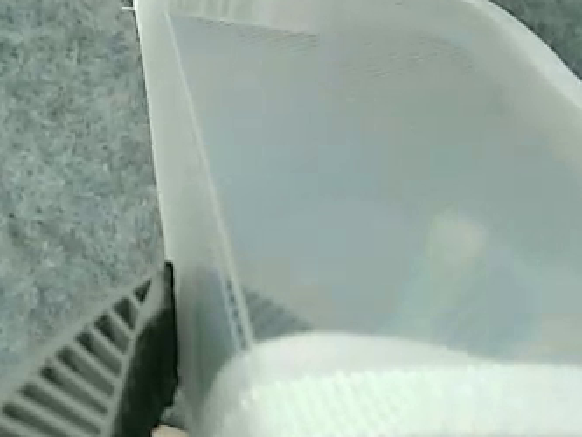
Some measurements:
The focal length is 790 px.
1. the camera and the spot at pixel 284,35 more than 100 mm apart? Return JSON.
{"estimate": true}
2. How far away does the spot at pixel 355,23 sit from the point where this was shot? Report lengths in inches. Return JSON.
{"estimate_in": 10.5}
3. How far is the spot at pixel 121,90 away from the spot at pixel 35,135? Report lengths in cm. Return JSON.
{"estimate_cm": 3.2}
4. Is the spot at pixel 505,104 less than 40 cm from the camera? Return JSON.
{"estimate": true}
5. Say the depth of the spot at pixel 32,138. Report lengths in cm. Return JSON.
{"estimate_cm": 25.5}
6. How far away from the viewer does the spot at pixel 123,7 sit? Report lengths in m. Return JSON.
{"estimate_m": 0.257}
